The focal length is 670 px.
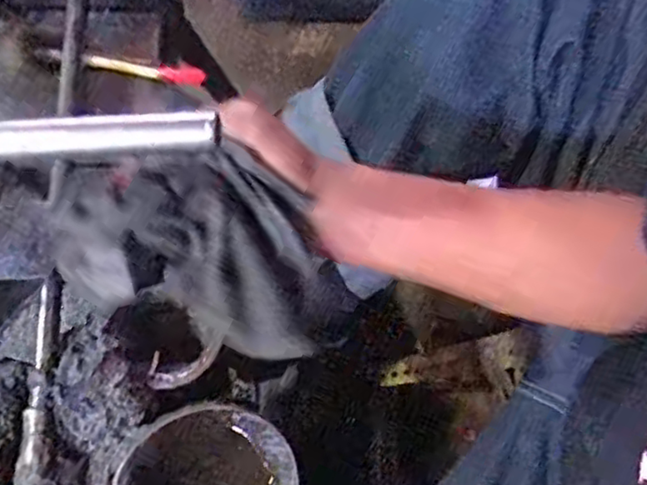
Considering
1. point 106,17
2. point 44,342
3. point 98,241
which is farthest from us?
point 106,17

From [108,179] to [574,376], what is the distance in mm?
376

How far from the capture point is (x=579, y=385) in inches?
20.42

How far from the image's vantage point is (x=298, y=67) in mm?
1318

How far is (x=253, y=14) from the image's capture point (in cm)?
135.4

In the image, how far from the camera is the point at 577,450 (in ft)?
1.682

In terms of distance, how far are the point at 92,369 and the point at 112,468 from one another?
0.070 m

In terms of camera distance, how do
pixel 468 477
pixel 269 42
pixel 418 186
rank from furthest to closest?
pixel 269 42 > pixel 468 477 > pixel 418 186

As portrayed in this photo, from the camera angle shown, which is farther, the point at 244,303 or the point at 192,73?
the point at 192,73

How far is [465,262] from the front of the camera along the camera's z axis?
41.9cm

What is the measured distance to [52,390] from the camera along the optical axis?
466mm

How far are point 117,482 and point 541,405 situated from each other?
1.049ft

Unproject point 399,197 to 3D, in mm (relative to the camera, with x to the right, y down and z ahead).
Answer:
(47, -27, 408)

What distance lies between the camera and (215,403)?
1.639 feet

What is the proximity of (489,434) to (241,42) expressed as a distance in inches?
43.35

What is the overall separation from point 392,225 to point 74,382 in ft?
0.824

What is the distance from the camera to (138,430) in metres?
0.476

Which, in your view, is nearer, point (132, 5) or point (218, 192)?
point (218, 192)

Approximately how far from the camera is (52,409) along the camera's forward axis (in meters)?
0.465

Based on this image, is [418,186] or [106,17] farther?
[106,17]

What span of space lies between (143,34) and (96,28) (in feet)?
0.137

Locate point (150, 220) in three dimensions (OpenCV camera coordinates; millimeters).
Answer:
(-91, -12, 349)

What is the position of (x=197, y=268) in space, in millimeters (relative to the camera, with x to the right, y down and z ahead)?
(-68, 14, 359)
